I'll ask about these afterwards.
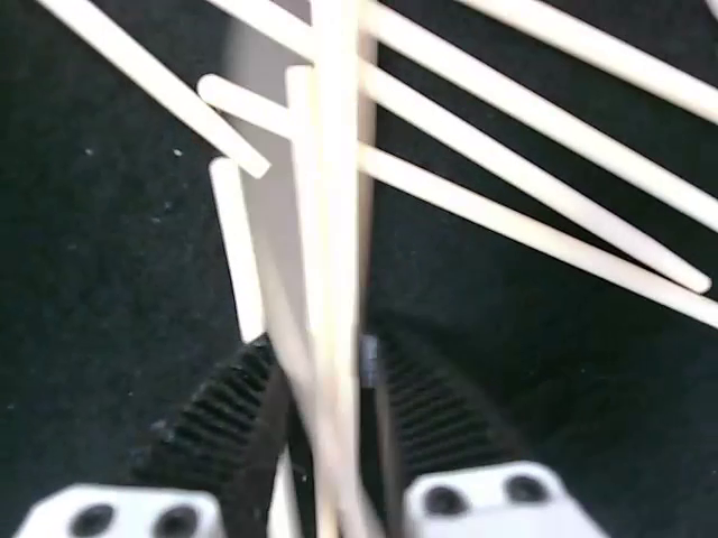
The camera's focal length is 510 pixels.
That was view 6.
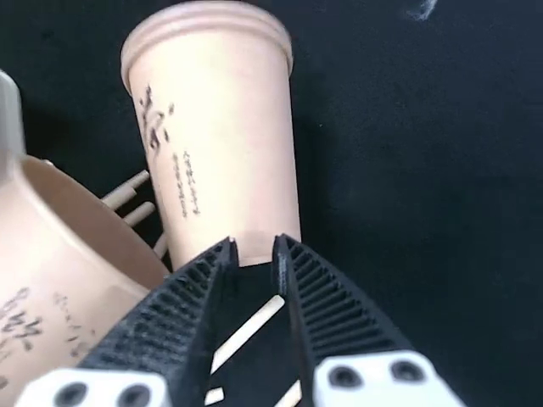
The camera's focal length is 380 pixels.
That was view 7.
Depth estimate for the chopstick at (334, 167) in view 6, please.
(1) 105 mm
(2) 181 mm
(1) 105 mm
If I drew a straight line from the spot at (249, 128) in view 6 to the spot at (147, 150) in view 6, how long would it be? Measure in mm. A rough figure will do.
21 mm
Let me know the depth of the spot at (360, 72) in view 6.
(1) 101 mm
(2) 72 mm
(1) 101 mm
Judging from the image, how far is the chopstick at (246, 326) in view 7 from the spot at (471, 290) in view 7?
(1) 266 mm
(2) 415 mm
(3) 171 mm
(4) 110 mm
(4) 110 mm
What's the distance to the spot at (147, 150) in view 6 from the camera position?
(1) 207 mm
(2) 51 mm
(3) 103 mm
(3) 103 mm
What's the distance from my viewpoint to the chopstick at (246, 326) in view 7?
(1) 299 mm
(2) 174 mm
(2) 174 mm
